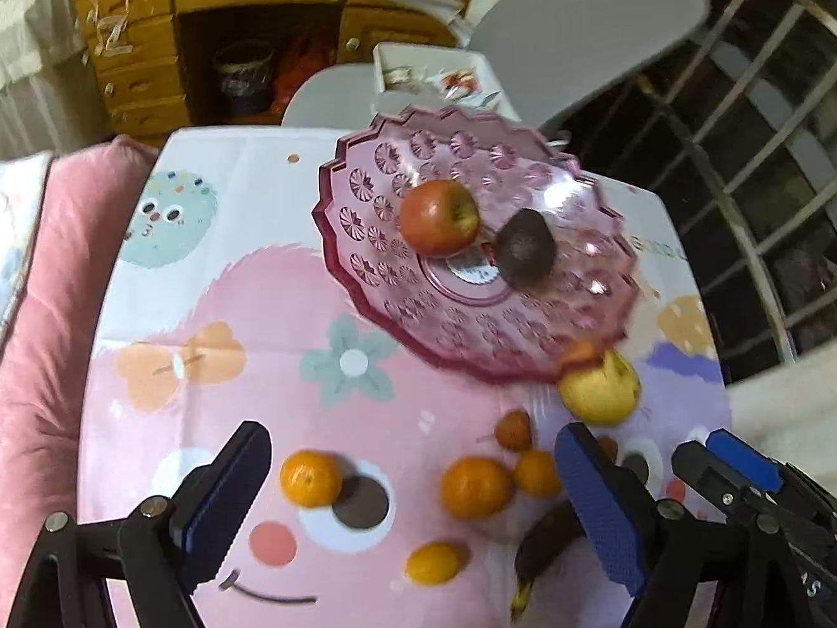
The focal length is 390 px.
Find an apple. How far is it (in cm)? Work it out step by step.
Pixel: (440, 219)
Edge pixels: (403, 236), (474, 200)
Apparent size = sqrt((474 - 403)**2 + (236 - 200)**2) = 80 px
True size ~ 6.5 cm
Depth = focal length * true size / apparent size = 390 * 6.5 / 80 = 31.7 cm
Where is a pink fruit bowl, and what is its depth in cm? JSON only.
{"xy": [450, 311], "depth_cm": 31.4}
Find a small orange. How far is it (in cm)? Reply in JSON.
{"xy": [310, 477], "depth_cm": 22.1}
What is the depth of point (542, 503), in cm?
27.1
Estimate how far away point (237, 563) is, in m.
0.213
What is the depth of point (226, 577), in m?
0.206
